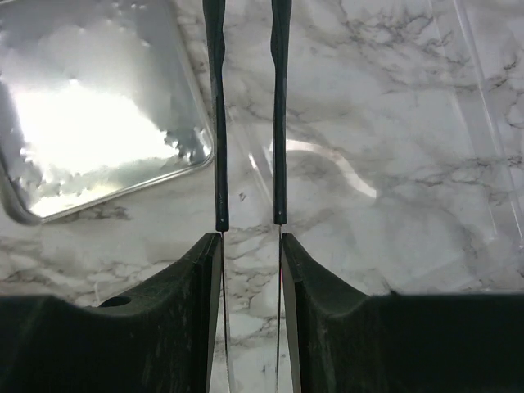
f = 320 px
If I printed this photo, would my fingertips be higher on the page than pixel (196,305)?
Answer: yes
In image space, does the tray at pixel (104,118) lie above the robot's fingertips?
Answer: yes
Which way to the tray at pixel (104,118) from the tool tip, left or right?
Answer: left
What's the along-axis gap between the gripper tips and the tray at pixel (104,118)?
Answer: around 152 mm
